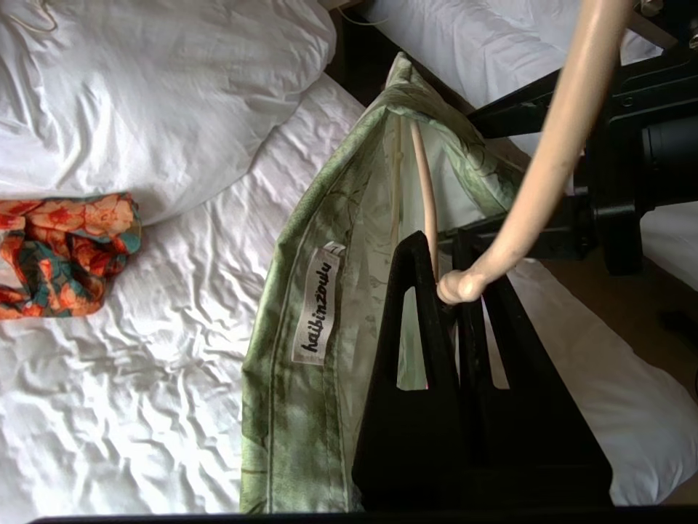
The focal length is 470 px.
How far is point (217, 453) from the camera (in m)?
0.78
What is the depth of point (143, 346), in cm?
87.7
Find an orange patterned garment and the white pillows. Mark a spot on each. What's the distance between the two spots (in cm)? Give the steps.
Orange patterned garment: pixel (36, 252), depth: about 85.2 cm
White pillows: pixel (116, 88), depth: about 87.6 cm
Gap in the image plane: about 33.5 cm
Depth gap = 87.6 - 85.2 = 2.4 cm
Total distance = sqrt(gap in the image plane^2 + depth gap^2) = sqrt(33.5^2 + 2.4^2) = 33.6 cm
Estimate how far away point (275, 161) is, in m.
1.11
